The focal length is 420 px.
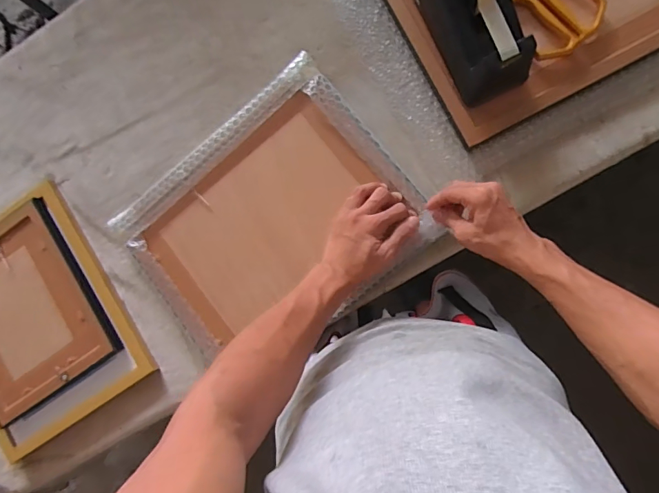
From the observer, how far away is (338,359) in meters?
0.449

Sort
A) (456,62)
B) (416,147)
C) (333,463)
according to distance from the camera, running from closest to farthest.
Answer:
1. (333,463)
2. (456,62)
3. (416,147)

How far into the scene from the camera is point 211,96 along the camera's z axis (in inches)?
23.56

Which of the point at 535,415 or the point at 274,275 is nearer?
the point at 535,415

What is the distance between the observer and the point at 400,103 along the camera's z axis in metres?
0.563

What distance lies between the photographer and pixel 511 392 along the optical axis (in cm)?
32.3

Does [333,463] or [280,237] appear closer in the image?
[333,463]

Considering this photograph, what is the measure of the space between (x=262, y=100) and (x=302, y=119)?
61 millimetres

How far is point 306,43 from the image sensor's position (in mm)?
587

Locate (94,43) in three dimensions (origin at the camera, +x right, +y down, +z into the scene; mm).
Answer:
(-356, -308, 641)

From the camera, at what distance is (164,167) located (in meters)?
0.614

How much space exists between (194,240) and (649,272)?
1.180 m

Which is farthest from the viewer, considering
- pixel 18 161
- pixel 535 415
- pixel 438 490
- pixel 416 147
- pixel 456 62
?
pixel 18 161

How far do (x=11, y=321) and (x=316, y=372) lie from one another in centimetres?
48.1

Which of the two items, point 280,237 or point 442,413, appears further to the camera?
point 280,237

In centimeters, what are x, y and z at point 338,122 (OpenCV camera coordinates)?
(1.2, -16.2, 55.4)

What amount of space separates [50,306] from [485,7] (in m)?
0.688

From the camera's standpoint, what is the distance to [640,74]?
0.516 m

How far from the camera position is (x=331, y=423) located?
1.018 ft

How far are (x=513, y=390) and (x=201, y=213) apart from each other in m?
0.441

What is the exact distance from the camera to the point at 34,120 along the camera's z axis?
64.8 cm

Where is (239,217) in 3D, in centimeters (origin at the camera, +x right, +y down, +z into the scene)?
(-12.3, -3.9, 58.1)

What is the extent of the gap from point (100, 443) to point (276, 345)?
41.8 cm
